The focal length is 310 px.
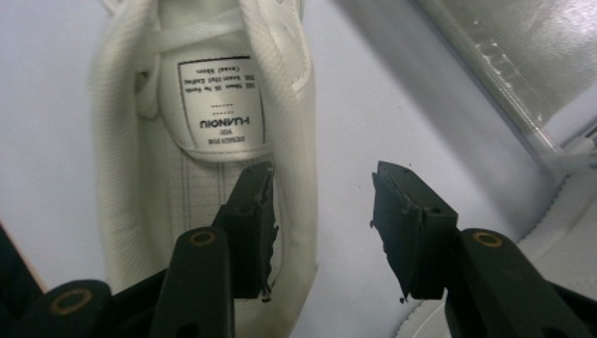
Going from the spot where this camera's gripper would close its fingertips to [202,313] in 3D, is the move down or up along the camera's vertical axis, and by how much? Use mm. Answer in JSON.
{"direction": "down", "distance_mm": 17}

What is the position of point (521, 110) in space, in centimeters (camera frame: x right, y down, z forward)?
(14.1, -3.7, 19.1)

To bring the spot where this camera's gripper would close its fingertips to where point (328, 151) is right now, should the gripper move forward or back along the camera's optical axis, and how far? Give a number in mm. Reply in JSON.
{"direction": "forward", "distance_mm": 78}

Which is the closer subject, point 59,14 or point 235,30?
point 235,30

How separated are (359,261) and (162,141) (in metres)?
0.131

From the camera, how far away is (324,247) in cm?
18.7

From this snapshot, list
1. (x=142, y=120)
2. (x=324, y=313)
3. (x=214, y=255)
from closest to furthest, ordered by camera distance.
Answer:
(x=214, y=255) → (x=142, y=120) → (x=324, y=313)

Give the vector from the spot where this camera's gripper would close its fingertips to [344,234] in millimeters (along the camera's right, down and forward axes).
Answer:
(20, 34, 76)

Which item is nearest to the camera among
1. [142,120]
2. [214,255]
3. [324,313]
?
[214,255]

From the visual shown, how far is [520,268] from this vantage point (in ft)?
0.195

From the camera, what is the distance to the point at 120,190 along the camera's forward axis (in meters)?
0.113

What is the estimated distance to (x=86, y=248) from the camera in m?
0.182

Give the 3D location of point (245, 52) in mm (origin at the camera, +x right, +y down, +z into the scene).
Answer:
(-22, -49, 128)

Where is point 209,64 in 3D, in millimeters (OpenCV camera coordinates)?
(-37, -44, 129)

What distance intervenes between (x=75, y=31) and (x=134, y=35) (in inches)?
4.56

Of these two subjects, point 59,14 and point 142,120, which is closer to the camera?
point 142,120

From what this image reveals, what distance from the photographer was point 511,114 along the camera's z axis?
0.635 feet

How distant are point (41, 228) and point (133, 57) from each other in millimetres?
137

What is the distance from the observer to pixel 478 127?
195 millimetres

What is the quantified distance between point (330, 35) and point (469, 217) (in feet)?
0.476

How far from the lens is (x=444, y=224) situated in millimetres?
72

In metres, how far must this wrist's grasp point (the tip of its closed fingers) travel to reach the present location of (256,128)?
0.042

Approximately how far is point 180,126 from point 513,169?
0.656 feet

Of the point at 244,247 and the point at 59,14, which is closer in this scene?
the point at 244,247

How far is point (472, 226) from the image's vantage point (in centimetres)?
19.2

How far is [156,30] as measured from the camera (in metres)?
0.125

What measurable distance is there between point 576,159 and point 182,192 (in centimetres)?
23.3
